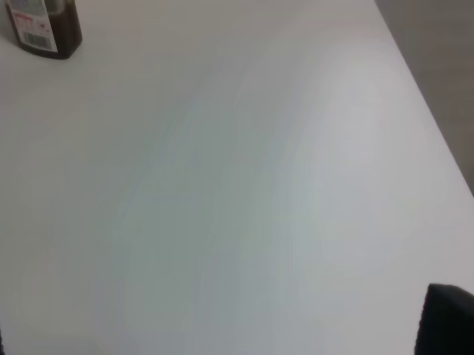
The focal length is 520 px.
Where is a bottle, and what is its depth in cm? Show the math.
Position in the image: (64, 30)
Opposite edges: (13, 29), (80, 29)
Span in pixels = 80 - 13 = 67 px
Physical span ≈ 6.0 cm
Depth = focal length × physical span / span in pixels = 520 × 6.0 / 67 = 46.6 cm
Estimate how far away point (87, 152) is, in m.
0.420
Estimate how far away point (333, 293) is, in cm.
35.2
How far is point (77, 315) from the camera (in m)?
0.333
